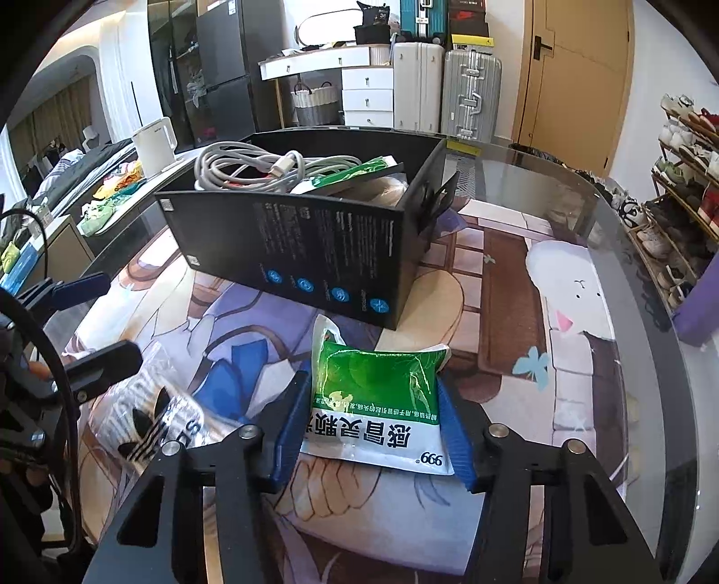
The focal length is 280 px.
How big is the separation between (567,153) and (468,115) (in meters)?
1.05

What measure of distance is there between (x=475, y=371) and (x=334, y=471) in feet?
0.28

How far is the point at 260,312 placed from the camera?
0.527 feet

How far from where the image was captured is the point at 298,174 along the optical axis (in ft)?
0.50

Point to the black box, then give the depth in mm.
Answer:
[315,252], 126 mm

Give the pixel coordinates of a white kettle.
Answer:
(155,146)

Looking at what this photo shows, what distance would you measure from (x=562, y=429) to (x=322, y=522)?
124 mm

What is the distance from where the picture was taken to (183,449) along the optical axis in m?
0.06

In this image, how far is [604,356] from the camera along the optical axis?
13.3cm

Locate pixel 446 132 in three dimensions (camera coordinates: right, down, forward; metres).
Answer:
(0.468, -1.142, 1.454)

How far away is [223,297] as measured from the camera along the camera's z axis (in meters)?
0.17

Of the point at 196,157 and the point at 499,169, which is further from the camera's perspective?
the point at 196,157

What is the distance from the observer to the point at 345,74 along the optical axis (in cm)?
129.4

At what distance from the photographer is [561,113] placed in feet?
4.33

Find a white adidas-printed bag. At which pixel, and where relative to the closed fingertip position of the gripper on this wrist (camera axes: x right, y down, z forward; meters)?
[153,427], offset (-0.102, 0.017, -0.041)

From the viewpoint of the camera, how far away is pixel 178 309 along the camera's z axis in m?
0.16

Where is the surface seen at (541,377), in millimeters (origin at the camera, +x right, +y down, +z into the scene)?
(93, 36, 129)

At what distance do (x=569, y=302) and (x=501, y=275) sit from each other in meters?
0.06

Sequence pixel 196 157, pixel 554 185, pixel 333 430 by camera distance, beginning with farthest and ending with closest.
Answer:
pixel 196 157 → pixel 554 185 → pixel 333 430

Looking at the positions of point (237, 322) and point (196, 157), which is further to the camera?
point (196, 157)
